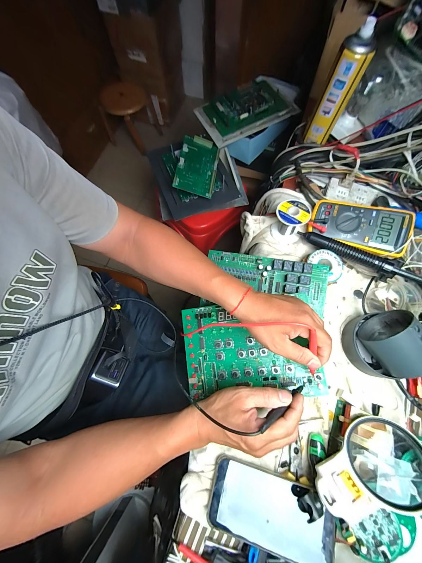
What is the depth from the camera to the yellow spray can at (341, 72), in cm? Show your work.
Edge pixels: (374, 16), (311, 143)
Physical span across the line of sight ~ 32.0 cm
Span in the image = sqrt((374 - 311)**2 + (143 - 16)**2) = 142 px
Focal length ~ 210 px
Depth = focal length * physical span / span in the image = 210 * 32.0 / 142 = 47.3 cm
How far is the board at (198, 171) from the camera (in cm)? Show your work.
Edge pixels: (203, 138), (190, 193)
Physical span across the line of sight ~ 17.8 cm
Span in the image = sqrt((203 - 190)**2 + (193 - 138)**2) = 57 px
Depth = focal length * physical span / span in the image = 210 * 17.8 / 57 = 65.6 cm
